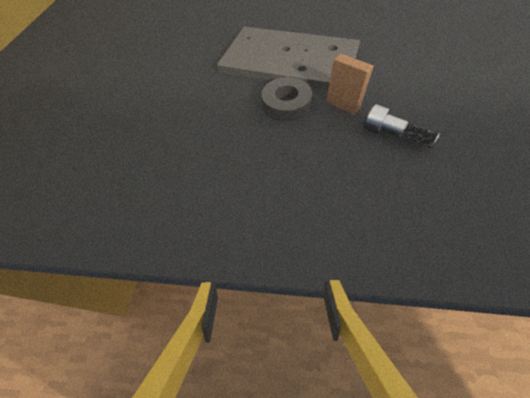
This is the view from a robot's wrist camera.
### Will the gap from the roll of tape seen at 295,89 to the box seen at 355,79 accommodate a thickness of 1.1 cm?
yes

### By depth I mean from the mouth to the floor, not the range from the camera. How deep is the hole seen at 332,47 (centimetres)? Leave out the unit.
0.7

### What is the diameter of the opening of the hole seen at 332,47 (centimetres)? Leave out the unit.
1.6

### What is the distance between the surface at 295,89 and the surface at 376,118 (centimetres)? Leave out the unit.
11.8

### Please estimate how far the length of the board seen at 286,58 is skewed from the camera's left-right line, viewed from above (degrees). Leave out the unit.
19

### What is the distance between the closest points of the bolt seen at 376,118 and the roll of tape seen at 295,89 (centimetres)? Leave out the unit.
7.5

